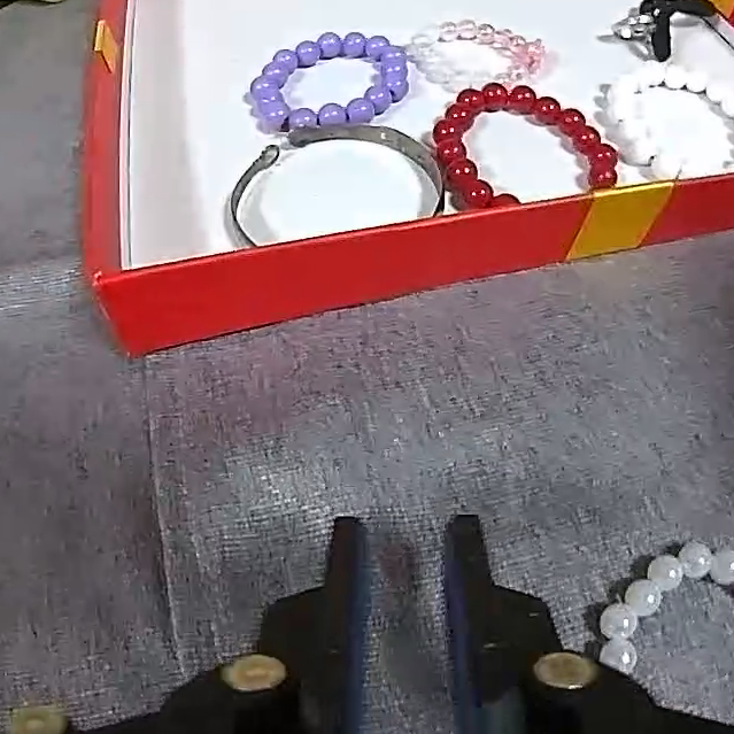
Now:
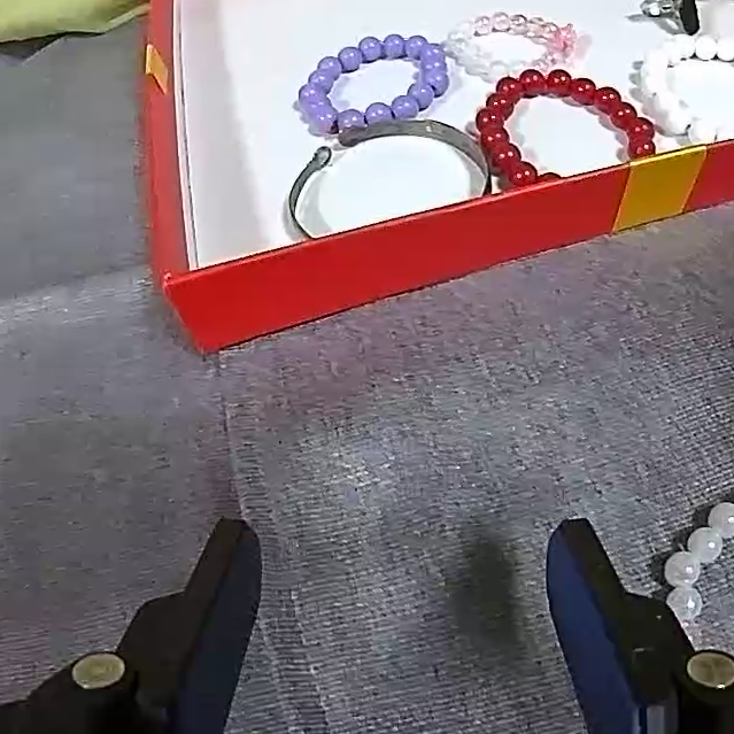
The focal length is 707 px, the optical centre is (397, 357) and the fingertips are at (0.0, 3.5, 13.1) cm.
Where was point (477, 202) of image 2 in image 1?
[429, 222]
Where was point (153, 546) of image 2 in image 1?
[69, 565]
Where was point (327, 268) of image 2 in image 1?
[266, 277]
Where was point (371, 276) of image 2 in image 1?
[312, 288]
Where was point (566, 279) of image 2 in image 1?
[515, 308]
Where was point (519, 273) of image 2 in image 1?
[466, 298]
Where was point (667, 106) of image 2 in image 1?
[633, 134]
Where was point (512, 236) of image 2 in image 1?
[462, 257]
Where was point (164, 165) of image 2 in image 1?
[105, 149]
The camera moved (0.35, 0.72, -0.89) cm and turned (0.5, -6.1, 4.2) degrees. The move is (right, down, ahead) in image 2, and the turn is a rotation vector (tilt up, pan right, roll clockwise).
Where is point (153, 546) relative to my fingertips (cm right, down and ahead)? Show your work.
In image 1: (69, 565)
Lens distortion: too large to triangulate
Estimated depth ≈ 16.1 cm
Right of the camera ≈ -6.0 cm
Down from the camera ≈ 4.6 cm
From the fingertips = (right, down, depth) - fingertips = (-6.0, 4.6, 16.1) - (0.0, 3.5, 13.1) = (-6.0, 1.1, 3.0) cm
Between the fingers? no
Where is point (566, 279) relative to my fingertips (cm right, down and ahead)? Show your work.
In image 1: (515, 308)
Lens distortion: too large to triangulate
Estimated depth ≈ 19.3 cm
Right of the camera = (x - centre x) · depth / focal length = (566 - 397) · 19.3 / 707 = 4.6 cm
Down from the camera = (y - centre y) · depth / focal length = (279 - 357) · 19.3 / 707 = -2.1 cm
From the fingertips = (right, down, depth) - fingertips = (4.6, -2.1, 19.3) - (0.0, 3.5, 13.1) = (4.6, -5.6, 6.2) cm
Between the fingers? no
